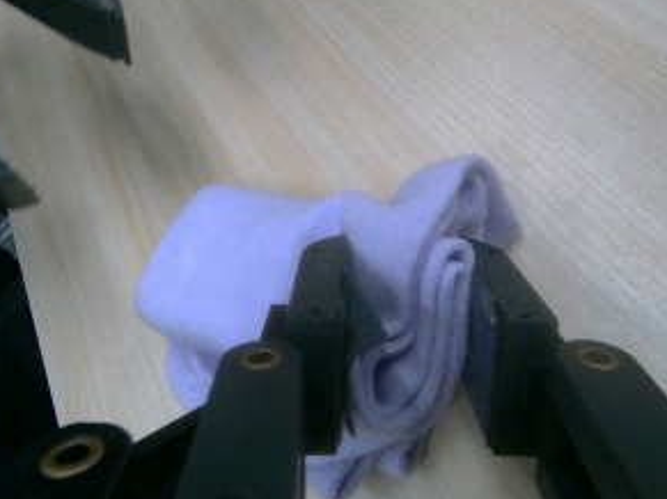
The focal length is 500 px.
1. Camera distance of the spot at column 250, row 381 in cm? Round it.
6cm.
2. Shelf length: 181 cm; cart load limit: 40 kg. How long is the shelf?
The shelf is 181 cm long.
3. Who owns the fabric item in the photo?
Can't tell from the photo.
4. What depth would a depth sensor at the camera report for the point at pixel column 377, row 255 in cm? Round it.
9cm.
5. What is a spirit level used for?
A spirit level is used to check whether a surface is perfectly horizontal or vertical.
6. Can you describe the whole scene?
A soft, light purple fabric item lies bunched and folded on a light wood-grain surface, with two black gripper fingers closed around part of it. Parts of other dark objects show at the left side of the picture, where the edge of the surface is also visible.
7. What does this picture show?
A black gripper is pinching a folded, light purple piece of fabric on a pale wood-grain surface.
